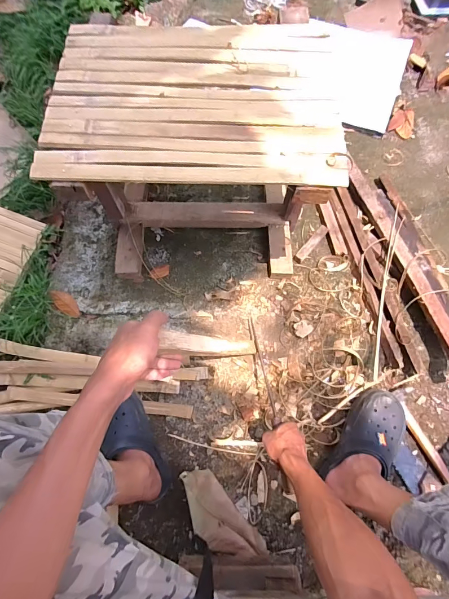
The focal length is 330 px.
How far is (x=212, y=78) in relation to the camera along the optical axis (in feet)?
1.93

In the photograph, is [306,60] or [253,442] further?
[253,442]

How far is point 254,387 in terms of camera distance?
0.81 m

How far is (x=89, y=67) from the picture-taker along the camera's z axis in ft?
1.98

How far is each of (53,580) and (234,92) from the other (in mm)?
698

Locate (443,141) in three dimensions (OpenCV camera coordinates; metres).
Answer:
(0.664, -0.481, 0.996)

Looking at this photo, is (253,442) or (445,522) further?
(253,442)

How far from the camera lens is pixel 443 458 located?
73.4 centimetres

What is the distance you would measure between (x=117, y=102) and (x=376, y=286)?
691mm

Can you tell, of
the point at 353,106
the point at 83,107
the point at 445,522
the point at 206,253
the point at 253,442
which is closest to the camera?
the point at 445,522

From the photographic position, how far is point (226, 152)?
21.30 inches

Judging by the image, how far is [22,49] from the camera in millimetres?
1147

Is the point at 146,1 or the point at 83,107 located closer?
the point at 83,107

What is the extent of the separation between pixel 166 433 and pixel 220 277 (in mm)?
406

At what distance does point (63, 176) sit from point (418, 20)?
4.478 ft

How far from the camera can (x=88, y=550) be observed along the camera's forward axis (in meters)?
0.36

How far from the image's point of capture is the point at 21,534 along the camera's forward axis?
278 millimetres

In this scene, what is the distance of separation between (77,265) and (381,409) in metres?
0.82

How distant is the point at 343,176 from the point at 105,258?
2.082ft

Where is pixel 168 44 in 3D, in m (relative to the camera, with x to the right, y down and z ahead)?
(-0.105, -0.480, 0.616)

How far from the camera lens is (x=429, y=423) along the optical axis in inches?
30.44

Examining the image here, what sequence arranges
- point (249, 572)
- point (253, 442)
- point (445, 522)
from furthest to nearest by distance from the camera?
point (253, 442), point (249, 572), point (445, 522)

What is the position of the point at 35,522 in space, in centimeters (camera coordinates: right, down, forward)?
(-16.4, 19.4, 28.5)
